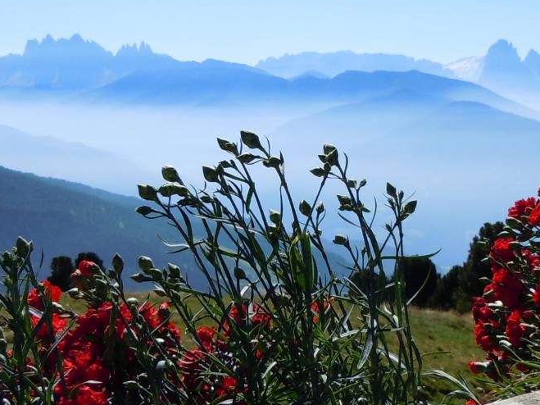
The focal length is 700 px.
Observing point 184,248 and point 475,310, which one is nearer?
point 184,248

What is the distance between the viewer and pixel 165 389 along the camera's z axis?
1672mm

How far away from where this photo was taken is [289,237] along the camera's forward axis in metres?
1.80

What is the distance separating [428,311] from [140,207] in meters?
8.17

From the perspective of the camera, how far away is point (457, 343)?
621 centimetres

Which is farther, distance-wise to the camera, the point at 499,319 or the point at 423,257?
the point at 499,319

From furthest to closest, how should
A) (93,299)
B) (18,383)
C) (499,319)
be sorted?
(499,319)
(93,299)
(18,383)

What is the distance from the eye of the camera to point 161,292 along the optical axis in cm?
182

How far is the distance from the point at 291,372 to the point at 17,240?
0.73m

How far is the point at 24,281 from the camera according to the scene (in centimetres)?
151

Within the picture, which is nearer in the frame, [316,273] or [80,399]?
[80,399]

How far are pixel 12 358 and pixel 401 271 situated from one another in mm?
995

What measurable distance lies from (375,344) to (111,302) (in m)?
0.62

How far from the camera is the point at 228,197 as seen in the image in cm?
176

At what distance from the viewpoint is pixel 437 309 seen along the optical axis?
434 inches

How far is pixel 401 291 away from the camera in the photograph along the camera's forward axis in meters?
1.83

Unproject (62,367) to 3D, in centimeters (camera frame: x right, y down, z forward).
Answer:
(-43, 34, 150)

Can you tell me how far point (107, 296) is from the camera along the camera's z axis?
164 cm

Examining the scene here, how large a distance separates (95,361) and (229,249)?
43 cm

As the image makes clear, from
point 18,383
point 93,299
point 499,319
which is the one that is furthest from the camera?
point 499,319

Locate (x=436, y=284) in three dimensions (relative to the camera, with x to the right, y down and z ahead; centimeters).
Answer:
(282, 137, 1202)

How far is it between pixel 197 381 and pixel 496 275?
5.07ft

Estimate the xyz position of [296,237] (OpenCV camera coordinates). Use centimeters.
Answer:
(7, 9, 178)
